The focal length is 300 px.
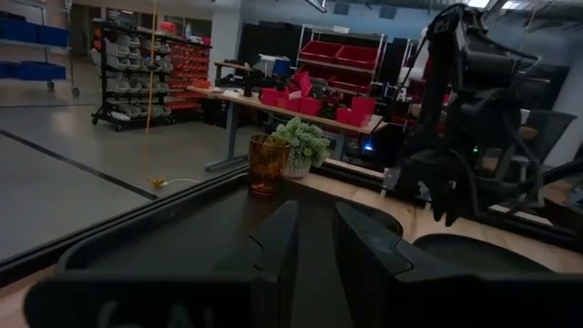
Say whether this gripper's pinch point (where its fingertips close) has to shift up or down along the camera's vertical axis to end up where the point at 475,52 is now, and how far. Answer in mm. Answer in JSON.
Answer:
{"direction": "up", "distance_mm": 193}

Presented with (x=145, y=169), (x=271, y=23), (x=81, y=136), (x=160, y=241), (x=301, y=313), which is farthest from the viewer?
(x=271, y=23)

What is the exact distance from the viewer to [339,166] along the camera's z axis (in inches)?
34.33

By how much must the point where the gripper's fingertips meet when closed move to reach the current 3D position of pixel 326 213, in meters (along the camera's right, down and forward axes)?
(0.055, 0.074, 0.475)

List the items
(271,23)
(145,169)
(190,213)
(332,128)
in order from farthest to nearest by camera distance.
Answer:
(271,23)
(145,169)
(332,128)
(190,213)

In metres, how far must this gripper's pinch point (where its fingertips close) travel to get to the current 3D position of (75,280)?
0.08

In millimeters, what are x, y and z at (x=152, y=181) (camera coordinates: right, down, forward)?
(-1269, 138, 2644)

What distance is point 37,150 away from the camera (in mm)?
2879

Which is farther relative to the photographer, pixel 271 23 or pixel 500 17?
pixel 271 23

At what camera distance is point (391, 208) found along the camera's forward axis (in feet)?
2.20

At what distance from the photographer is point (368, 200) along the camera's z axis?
0.69m

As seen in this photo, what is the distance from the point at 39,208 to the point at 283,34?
456.1cm

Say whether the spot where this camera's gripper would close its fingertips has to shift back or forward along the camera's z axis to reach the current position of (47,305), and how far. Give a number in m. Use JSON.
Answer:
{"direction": "back", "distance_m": 0.076}

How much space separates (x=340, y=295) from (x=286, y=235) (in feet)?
1.10

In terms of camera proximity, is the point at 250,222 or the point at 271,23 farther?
the point at 271,23

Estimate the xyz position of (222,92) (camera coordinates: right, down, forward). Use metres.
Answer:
(-0.706, -0.736, 2.935)

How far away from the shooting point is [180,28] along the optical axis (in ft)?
17.15

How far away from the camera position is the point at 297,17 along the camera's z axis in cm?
535.3

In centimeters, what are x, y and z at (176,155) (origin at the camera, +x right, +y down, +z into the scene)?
(-137.0, -12.9, 343.9)

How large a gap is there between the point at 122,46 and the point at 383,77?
3.84 meters

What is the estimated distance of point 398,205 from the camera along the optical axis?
695 millimetres

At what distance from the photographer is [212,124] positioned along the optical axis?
5182 millimetres

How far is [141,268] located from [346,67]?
487.8 cm

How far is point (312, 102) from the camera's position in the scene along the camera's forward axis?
245.0cm

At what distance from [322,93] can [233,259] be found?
2571 millimetres

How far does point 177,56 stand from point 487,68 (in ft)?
16.91

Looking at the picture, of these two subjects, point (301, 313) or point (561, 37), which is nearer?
point (301, 313)
